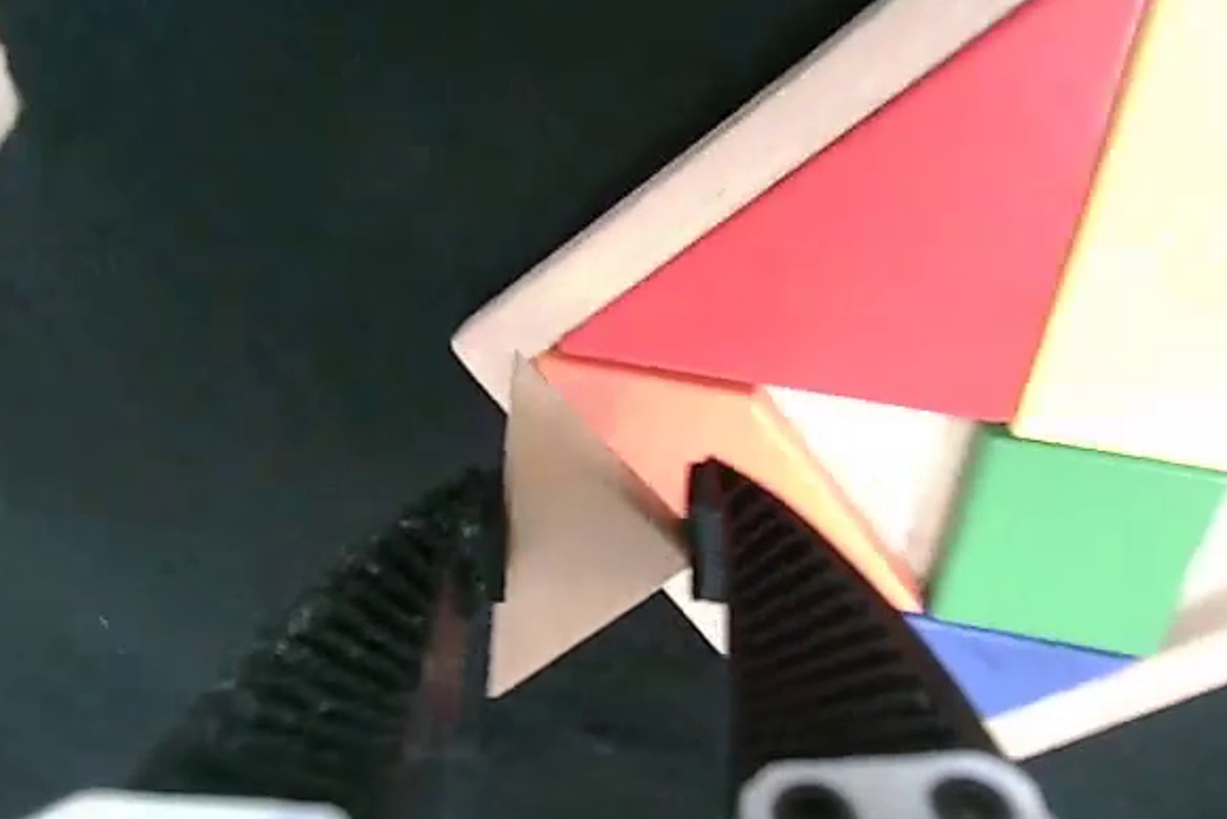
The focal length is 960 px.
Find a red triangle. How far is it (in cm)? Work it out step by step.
Position in the image: (891, 246)
Endpoints: (858, 125), (1031, 363)
Size in the image = sqrt((1031 - 858)^2 + (363 - 125)^2) = 294 px
True size ≈ 4.5 cm
Depth = focal length * true size / size in the image = 960 * 4.5 / 294 = 14.7 cm
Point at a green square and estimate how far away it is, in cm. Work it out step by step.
Position in the image: (1082, 542)
Endpoints: (955, 520), (1187, 566)
Size in the image = sqrt((1187 - 955)^2 + (566 - 520)^2) = 237 px
True size ≈ 3.6 cm
Depth = focal length * true size / size in the image = 960 * 3.6 / 237 = 14.6 cm
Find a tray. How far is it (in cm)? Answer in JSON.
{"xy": [785, 98], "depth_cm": 13.2}
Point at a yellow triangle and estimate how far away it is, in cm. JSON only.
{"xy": [1189, 280], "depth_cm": 13.5}
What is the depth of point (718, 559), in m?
0.122
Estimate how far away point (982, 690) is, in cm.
16.9
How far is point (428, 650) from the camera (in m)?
0.097
